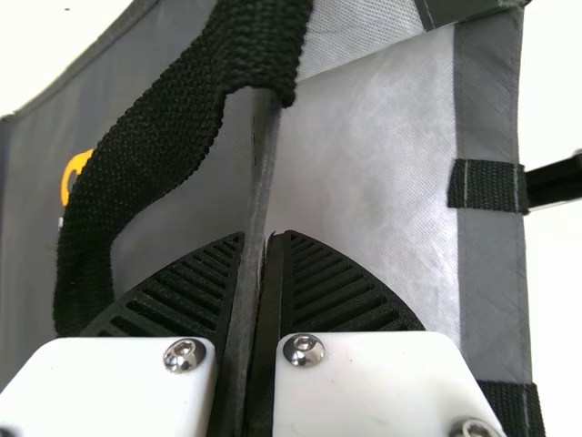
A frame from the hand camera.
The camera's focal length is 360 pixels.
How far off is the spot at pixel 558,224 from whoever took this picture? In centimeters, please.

34.3 centimetres

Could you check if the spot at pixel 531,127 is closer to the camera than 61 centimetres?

Yes

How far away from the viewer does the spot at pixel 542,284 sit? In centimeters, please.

36.5 centimetres

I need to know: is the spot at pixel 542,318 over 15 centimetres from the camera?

Yes

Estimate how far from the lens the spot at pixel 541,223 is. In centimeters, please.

35.3 centimetres

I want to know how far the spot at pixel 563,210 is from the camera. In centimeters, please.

33.6 centimetres

